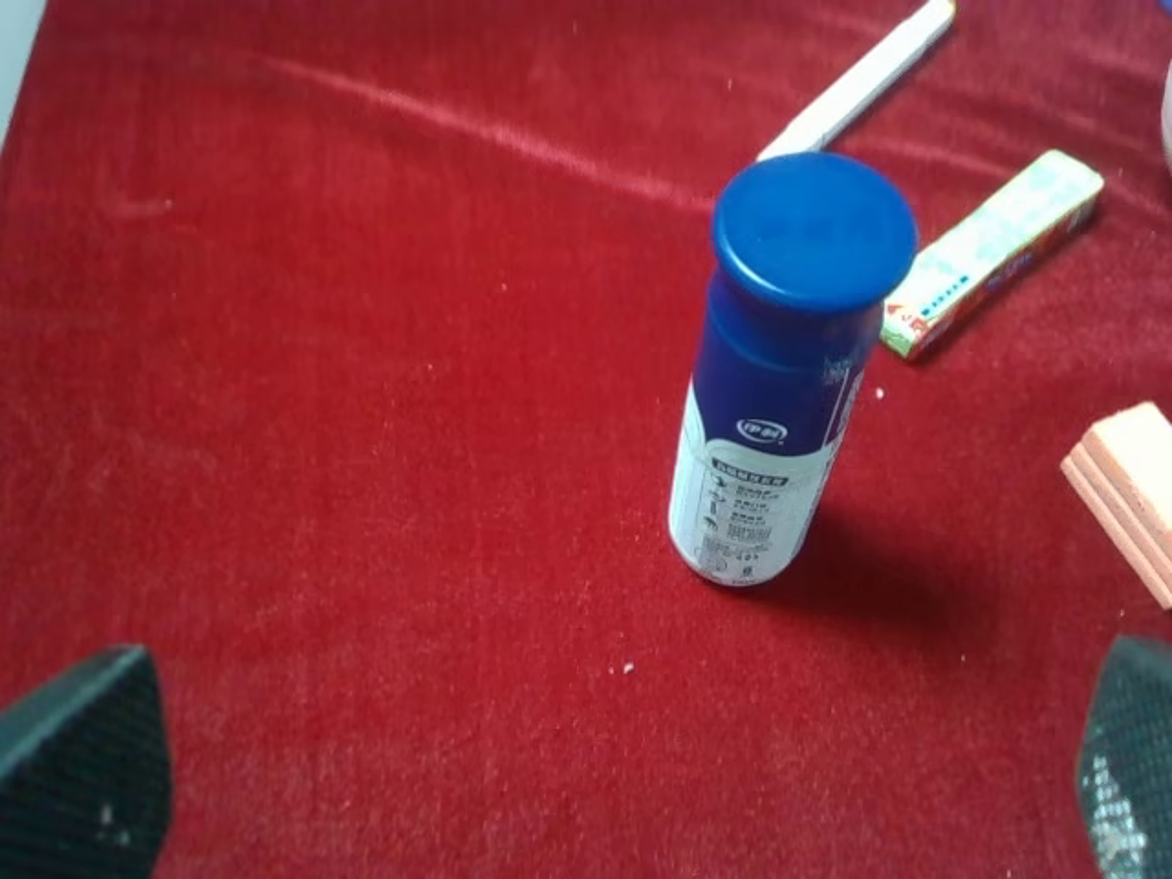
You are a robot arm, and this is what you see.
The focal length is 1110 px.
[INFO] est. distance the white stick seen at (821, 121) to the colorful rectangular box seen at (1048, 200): 108mm
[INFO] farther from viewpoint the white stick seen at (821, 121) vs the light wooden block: The white stick
